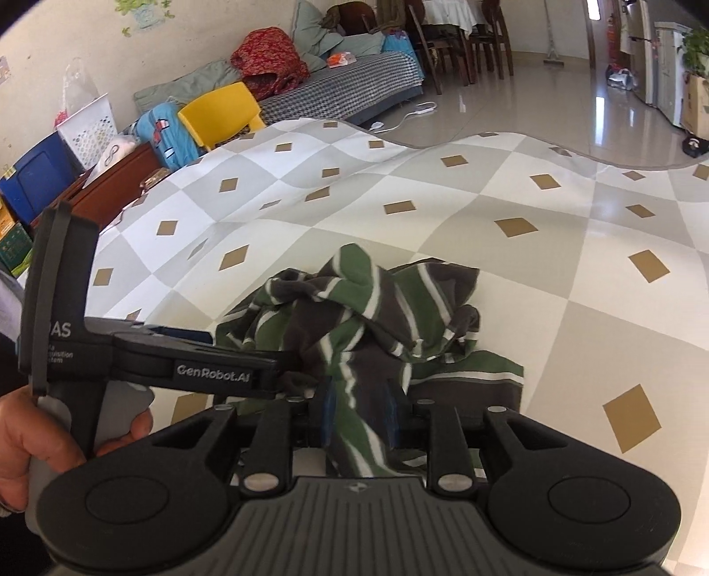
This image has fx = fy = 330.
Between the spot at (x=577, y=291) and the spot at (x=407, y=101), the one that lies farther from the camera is the spot at (x=407, y=101).
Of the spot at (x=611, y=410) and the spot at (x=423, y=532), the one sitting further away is the spot at (x=611, y=410).
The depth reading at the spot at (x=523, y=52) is two hundred eighty-four centimetres.
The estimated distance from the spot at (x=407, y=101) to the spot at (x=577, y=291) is two hundred ten centimetres.
